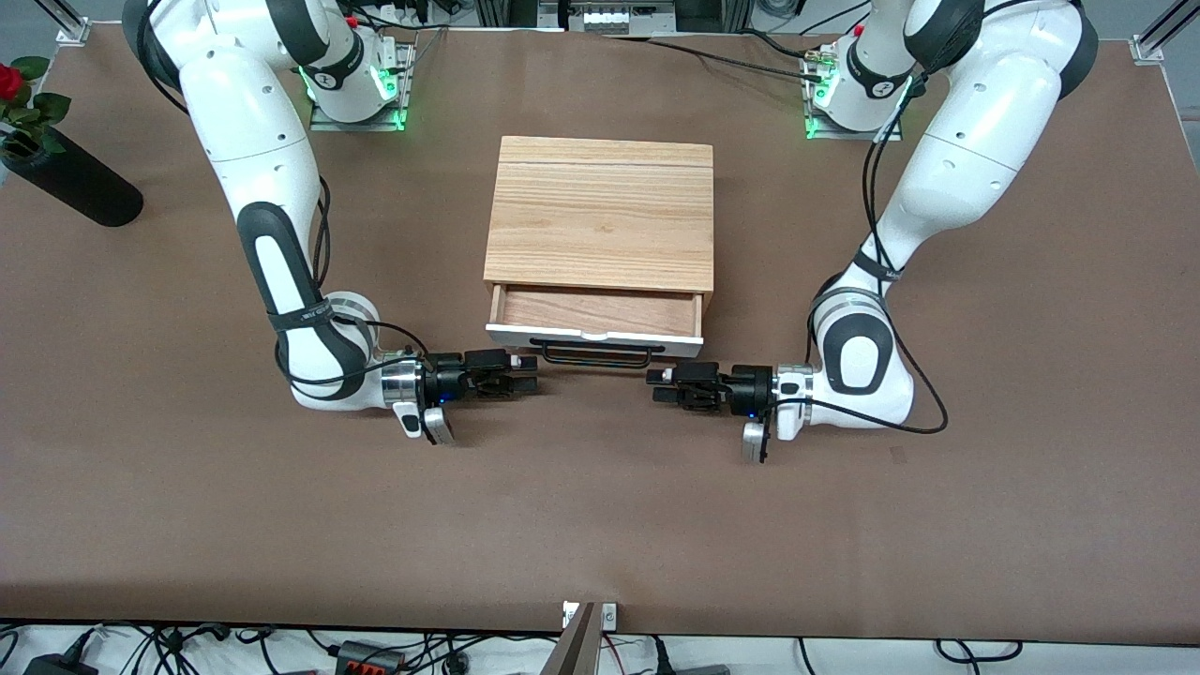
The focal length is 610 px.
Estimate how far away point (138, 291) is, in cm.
114.9
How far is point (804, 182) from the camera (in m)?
1.22
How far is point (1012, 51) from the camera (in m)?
0.64
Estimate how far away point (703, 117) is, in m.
1.27
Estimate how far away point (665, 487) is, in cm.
103.1
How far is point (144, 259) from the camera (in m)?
1.17
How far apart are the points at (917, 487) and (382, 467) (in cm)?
90.4
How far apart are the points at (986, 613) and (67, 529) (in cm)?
150.0
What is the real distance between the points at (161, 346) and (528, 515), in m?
0.74
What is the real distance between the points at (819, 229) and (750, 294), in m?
0.20
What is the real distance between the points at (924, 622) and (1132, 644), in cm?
32.4
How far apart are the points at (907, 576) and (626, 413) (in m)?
0.52
